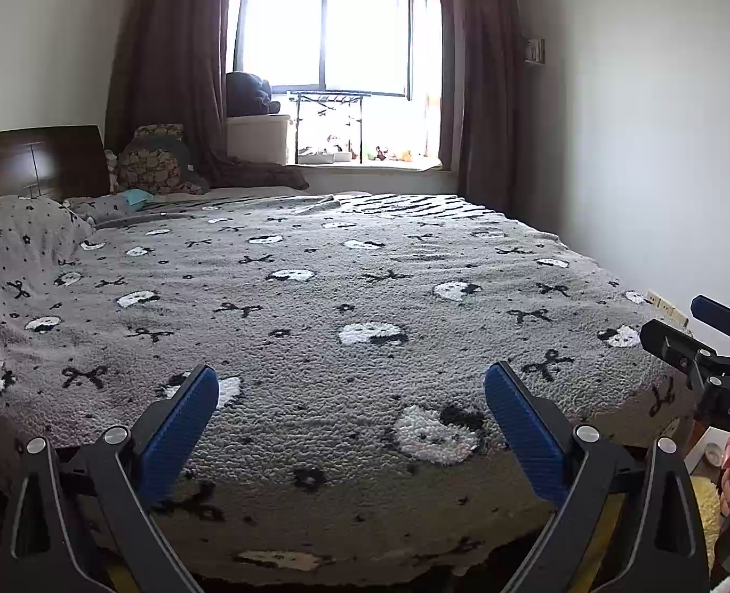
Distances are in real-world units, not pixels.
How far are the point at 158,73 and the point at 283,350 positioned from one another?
1.909 metres

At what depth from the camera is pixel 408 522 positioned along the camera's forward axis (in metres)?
0.257

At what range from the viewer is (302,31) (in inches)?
76.26

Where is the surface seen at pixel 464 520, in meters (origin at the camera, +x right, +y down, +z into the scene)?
(0.103, 0.231, 0.269)

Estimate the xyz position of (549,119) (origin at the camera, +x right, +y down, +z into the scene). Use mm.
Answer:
(1119, -1029, 1526)

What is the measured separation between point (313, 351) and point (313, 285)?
0.205 m

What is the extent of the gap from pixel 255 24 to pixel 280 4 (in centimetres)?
27.9

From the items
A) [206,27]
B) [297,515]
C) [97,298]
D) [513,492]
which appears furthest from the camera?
[206,27]

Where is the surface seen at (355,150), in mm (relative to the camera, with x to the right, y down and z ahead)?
(-66, -1068, 2246)

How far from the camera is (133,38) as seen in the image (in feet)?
3.624

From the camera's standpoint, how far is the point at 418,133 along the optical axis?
2194 millimetres

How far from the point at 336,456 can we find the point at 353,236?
650 millimetres

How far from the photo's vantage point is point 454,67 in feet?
5.327

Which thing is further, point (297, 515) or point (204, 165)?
point (204, 165)

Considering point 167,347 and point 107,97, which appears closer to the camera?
point 167,347

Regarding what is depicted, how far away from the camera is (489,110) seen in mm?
1612

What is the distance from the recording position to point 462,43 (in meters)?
1.498

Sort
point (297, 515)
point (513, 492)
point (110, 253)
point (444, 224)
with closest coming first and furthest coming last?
point (297, 515) → point (513, 492) → point (110, 253) → point (444, 224)

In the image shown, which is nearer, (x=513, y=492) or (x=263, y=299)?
(x=513, y=492)

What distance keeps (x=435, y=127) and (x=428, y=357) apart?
1896 millimetres

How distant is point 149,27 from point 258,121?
0.997 m

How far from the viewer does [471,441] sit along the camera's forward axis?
0.285m

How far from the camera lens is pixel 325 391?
0.342m
